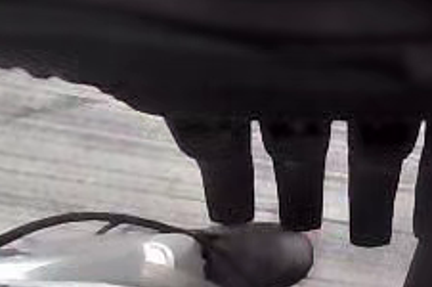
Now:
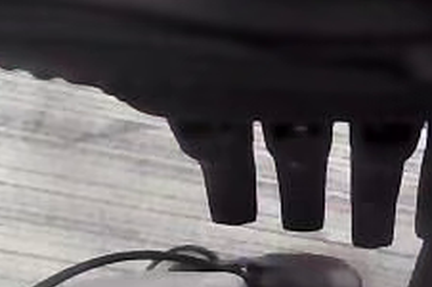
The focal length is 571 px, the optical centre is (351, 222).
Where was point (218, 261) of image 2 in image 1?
on the gripper
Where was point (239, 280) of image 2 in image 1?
on the gripper
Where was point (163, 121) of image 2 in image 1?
on the gripper
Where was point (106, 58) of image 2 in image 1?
on the gripper
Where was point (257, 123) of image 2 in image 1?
on the gripper
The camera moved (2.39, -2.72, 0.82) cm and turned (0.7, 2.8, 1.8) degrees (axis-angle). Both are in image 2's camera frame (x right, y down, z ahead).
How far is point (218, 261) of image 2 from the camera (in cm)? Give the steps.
Match in image 1: it moves with the camera, so can't triangulate
Estimated depth ~ 6.0 cm
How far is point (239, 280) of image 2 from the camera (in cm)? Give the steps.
Match in image 1: it moves with the camera, so can't triangulate
Estimated depth ~ 6.2 cm
